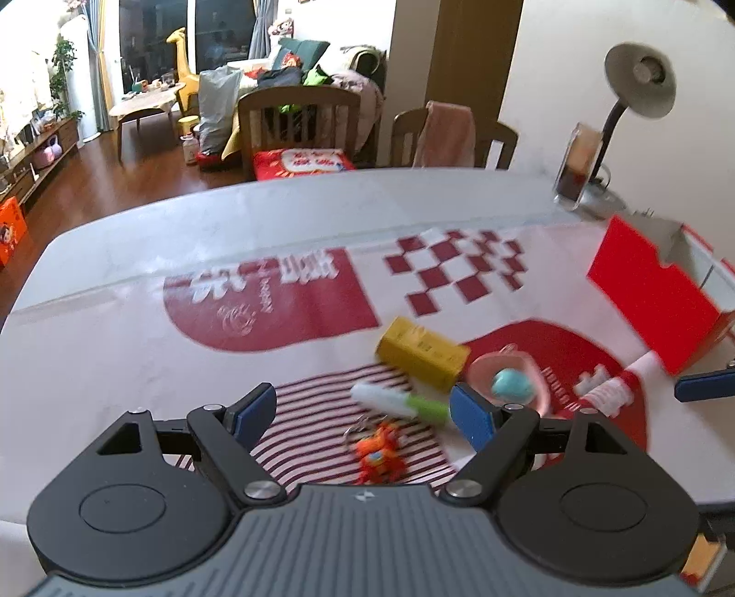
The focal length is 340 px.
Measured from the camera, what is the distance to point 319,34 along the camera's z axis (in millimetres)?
2514

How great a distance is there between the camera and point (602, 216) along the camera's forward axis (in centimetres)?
58.2

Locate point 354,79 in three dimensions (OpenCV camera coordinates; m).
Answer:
(-0.051, -1.239, 1.594)

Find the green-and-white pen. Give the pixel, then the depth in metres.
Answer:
(399, 401), 0.254 metres

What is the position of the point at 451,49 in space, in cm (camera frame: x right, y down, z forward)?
(54.8, -161.4, 167.3)

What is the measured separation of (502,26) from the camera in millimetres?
1604

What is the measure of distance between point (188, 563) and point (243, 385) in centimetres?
24.4

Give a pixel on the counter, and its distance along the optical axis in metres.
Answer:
(137, 348), 0.278 metres

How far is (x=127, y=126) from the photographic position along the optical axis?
2.953 metres

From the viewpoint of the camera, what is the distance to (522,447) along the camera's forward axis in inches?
2.98

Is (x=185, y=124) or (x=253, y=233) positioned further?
(x=185, y=124)

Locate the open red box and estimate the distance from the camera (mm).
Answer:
[652, 294], 318 mm

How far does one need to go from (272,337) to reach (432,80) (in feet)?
7.083

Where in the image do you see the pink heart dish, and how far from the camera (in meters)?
(484, 370), 0.280 meters

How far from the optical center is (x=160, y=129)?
2.823 meters

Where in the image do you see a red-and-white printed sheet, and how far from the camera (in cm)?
(275,299), 34.1 cm

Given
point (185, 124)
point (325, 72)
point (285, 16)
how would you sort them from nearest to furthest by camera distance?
point (325, 72), point (185, 124), point (285, 16)

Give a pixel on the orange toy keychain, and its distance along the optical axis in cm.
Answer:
(377, 448), 22.7 cm

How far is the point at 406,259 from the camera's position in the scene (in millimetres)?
404

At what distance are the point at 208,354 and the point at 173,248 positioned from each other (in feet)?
0.604

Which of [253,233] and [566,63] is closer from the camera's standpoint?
[253,233]

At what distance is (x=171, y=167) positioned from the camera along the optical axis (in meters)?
2.218

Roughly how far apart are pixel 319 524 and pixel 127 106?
3599 mm
